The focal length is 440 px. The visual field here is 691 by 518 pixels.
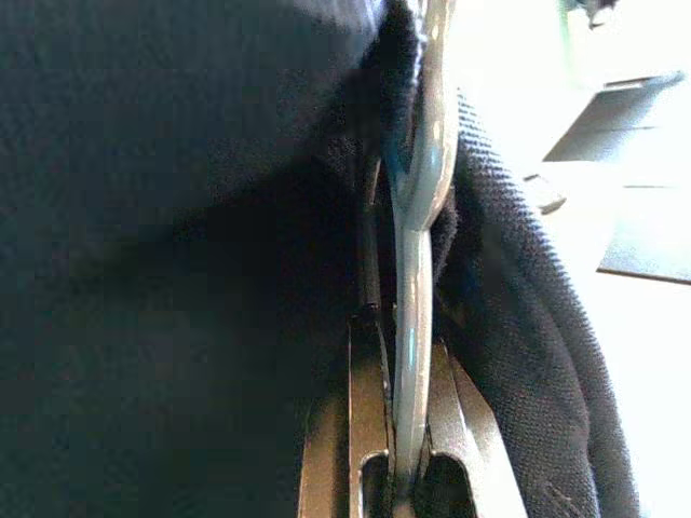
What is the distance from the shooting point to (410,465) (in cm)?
6.4

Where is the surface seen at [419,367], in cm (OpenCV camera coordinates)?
(1.1, 1.7, 6.3)

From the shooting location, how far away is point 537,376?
9.0 centimetres

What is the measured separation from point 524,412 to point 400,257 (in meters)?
0.05

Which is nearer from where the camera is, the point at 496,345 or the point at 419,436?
the point at 419,436

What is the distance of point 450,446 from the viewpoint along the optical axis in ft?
0.20

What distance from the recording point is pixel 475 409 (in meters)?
0.07

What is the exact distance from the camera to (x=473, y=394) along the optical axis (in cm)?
7.0

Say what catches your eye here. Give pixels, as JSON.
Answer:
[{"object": "metal wire hanger", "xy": [415, 215]}]

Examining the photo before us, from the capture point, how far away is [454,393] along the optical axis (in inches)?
2.73

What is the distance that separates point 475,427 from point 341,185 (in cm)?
5.1

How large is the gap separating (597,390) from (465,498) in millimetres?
39

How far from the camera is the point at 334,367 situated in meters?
0.07

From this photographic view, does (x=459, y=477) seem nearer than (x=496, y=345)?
Yes

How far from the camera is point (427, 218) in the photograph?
0.198ft

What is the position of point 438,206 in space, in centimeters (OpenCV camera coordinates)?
(1.3, -0.7, 6.0)

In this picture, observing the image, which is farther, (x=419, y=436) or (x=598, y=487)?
(x=598, y=487)
